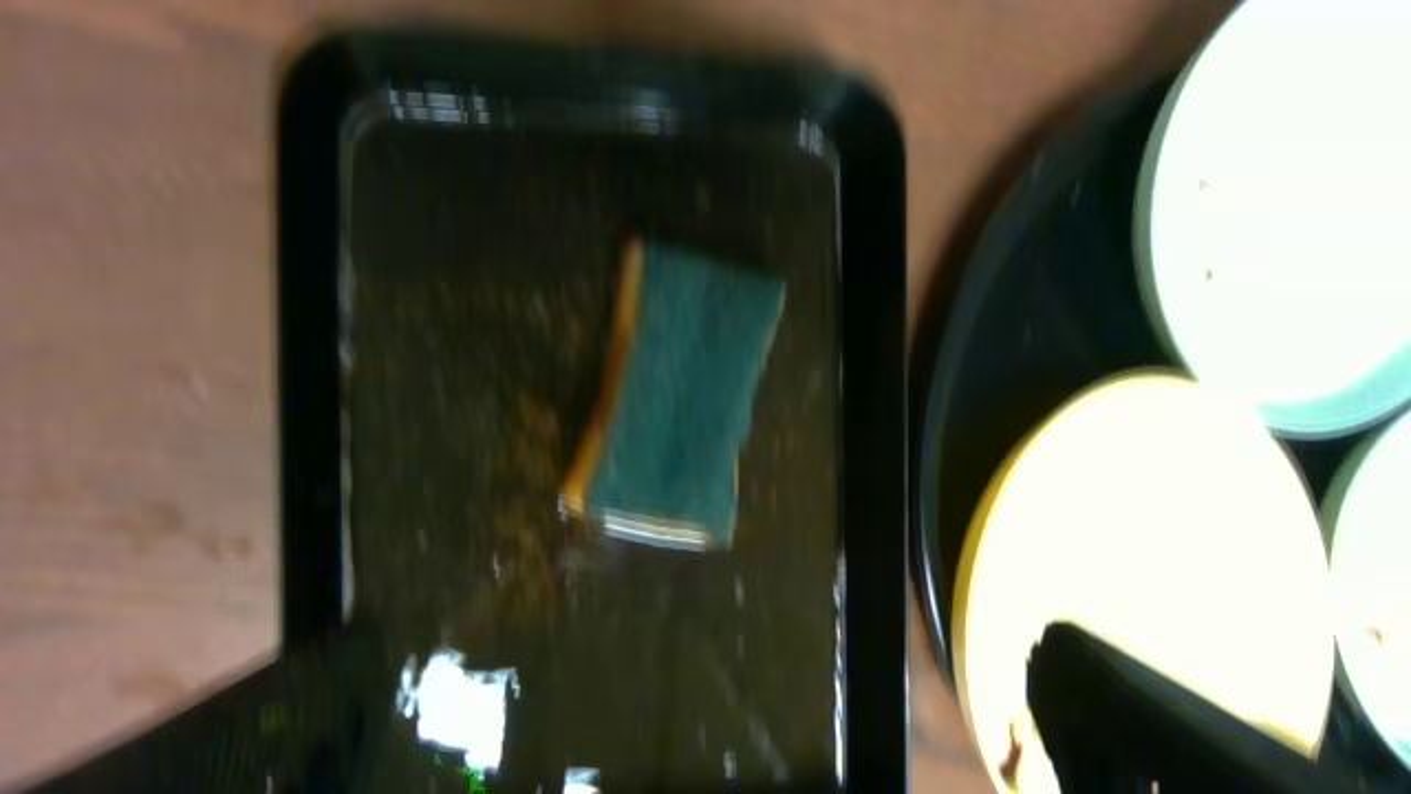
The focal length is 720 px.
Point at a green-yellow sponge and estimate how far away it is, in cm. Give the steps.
Location: (688, 398)
Endpoints: (603, 379), (750, 416)
Size in pixels = sqrt((750 - 603)^2 + (416 - 379)^2) = 152 px
Actual size ≈ 4.9 cm
Distance from the camera = focal length * actual size / size in pixels = 720 * 4.9 / 152 = 23.2 cm
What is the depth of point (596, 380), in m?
0.249
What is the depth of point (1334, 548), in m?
0.312
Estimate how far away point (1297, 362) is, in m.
0.306
